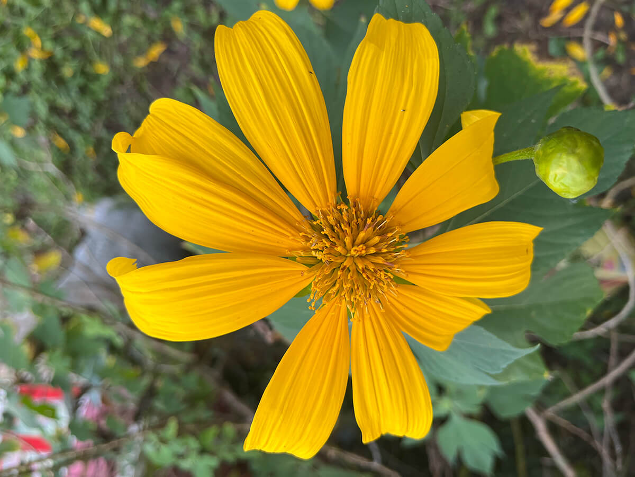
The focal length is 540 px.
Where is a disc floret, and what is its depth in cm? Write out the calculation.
Location: (353, 254)
Edges: (345, 204), (362, 306)
Size in the image = sqrt((362 - 345)**2 + (306 - 204)**2) = 103 px
Physical size ~ 3.2 cm
Distance = focal length * physical size / size in the image = 540 * 3.2 / 103 = 16.8 cm
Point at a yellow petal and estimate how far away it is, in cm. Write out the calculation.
Location: (206, 293)
Edges: (124, 301), (312, 277)
Size in the image = sqrt((312 - 124)**2 + (301 - 277)**2) = 190 px
Physical size ~ 5.3 cm
Distance = focal length * physical size / size in the image = 540 * 5.3 / 190 = 15.1 cm
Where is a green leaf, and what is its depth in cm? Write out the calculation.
Location: (468, 356)
Edges: (418, 360), (535, 347)
Size in the image = sqrt((535 - 418)**2 + (360 - 347)**2) = 118 px
Physical size ~ 3.6 cm
Distance = focal length * physical size / size in the image = 540 * 3.6 / 118 = 16.5 cm
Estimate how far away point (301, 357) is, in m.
0.160
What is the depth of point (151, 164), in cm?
14.5
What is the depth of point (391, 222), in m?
0.167
